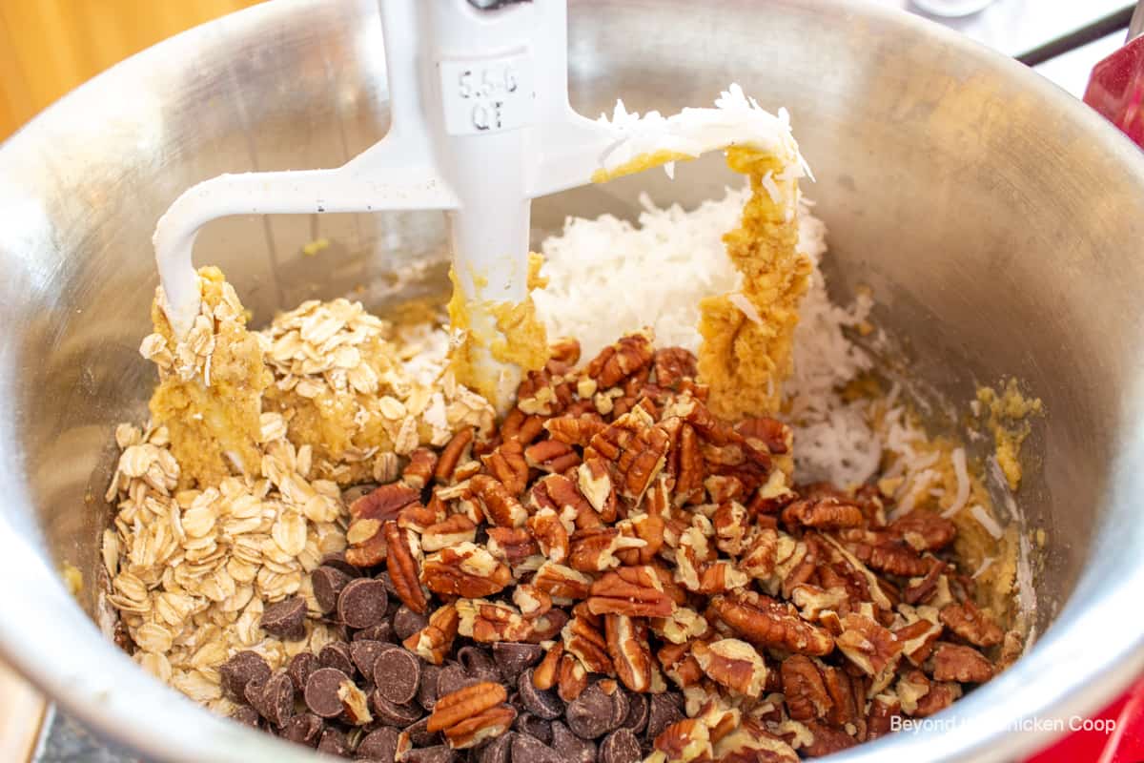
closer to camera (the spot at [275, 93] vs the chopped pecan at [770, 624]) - The chopped pecan at [770, 624]
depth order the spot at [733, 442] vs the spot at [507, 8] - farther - The spot at [733, 442]
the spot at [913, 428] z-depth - 15 inches
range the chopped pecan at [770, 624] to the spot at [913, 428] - 4 inches
